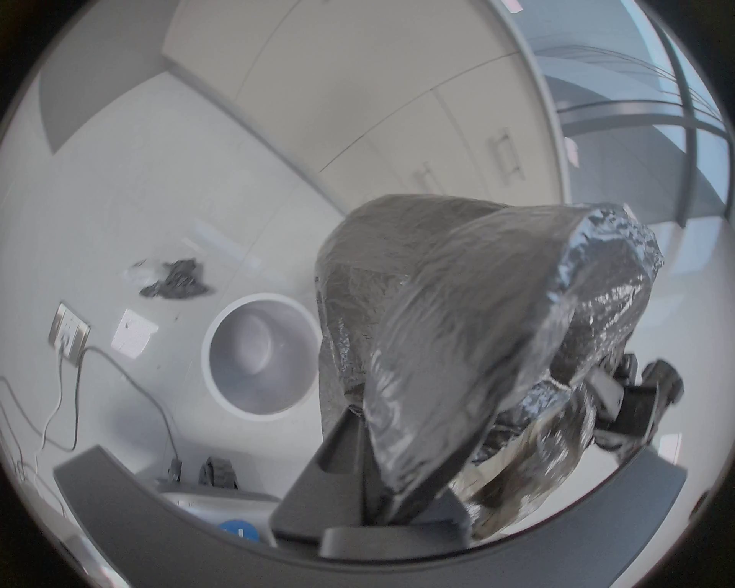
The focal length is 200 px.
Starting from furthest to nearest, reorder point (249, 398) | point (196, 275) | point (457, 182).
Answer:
point (457, 182)
point (196, 275)
point (249, 398)

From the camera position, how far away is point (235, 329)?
0.474 meters

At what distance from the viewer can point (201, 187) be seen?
16.68 inches

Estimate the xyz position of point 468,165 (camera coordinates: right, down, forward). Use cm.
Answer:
(27.8, -35.0, 44.5)

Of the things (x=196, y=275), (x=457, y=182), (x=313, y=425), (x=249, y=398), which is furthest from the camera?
(x=313, y=425)

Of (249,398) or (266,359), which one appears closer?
(249,398)

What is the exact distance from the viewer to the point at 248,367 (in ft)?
1.595

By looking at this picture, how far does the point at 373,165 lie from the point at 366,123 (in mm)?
133

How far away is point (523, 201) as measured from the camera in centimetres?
46.2

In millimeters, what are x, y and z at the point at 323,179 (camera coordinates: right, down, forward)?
(-158, -419, 659)

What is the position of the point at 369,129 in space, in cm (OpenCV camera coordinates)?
(0.9, -44.0, 43.8)

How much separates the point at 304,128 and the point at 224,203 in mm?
327

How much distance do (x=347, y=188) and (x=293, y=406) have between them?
660 mm

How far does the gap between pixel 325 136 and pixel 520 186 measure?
58.1cm

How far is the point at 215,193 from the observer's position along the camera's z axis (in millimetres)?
457

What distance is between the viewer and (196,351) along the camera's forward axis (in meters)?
0.395

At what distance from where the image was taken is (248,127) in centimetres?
52.0

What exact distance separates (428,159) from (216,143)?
2.195ft

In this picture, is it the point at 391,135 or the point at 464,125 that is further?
the point at 391,135

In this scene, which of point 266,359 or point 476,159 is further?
point 266,359

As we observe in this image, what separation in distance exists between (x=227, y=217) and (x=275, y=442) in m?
0.706

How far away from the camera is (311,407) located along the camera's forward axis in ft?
2.009

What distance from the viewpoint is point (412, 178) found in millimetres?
539
